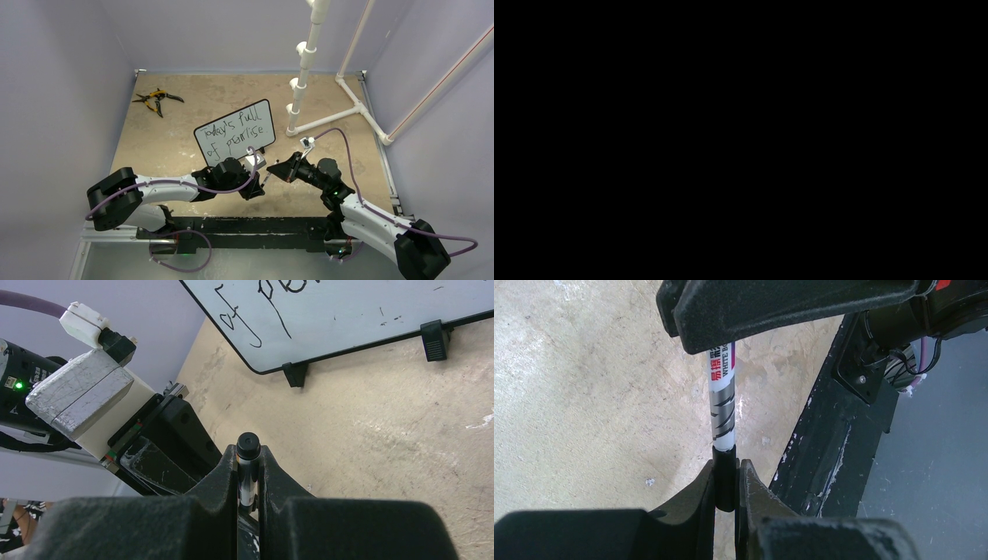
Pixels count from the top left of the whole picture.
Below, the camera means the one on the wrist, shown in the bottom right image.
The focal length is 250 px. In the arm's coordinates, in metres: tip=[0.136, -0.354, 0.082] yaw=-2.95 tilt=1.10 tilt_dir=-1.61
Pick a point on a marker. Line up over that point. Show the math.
Marker: pixel (723, 405)
Going straight down, the gripper lands at: (700, 466)
Offset right in the image: about -0.026 m (measured in the arm's xy plane; from this camera angle, the point appears right of the landing spot)
Offset up in the image: about 0.018 m
Image right, in the arm's axes = (cos(yaw), sin(yaw)) = (cos(-2.95), sin(-2.95)) = (-0.982, -0.190)
Image up, in the arm's axes = (-sin(yaw), cos(yaw)) = (0.190, -0.982)
Move = offset right * image right + offset up * image up = -0.026 * (-0.982, -0.190) + 0.018 * (0.190, -0.982) = (0.029, -0.013) m
New position = tip + move = (0.136, -0.354) + (0.029, -0.013) = (0.165, -0.367) m
Distance to move = sqrt(0.029^2 + (-0.013)^2) = 0.032 m
Lined up before moving (within 0.02 m)? 0.032 >= 0.02, so no
